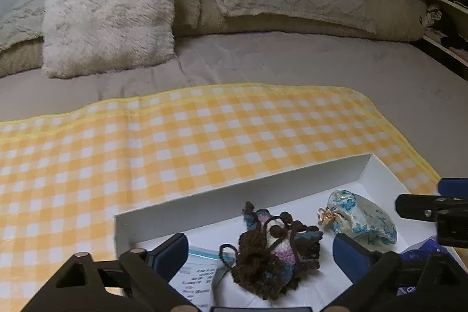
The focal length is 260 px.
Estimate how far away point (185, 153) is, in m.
0.34
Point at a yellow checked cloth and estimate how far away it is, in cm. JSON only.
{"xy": [60, 175], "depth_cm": 27.8}
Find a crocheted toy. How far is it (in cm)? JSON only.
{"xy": [273, 254], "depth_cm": 20.6}
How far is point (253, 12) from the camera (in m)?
0.68
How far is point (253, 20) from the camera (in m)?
0.71
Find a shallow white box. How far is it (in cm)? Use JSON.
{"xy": [210, 217], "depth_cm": 26.1}
